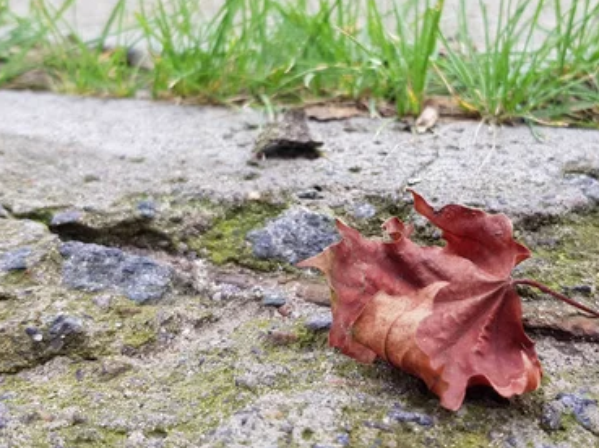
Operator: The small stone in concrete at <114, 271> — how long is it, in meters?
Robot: 0.025
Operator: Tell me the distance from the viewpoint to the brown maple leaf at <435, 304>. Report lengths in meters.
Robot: 0.288
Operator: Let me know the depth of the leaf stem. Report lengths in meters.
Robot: 0.302
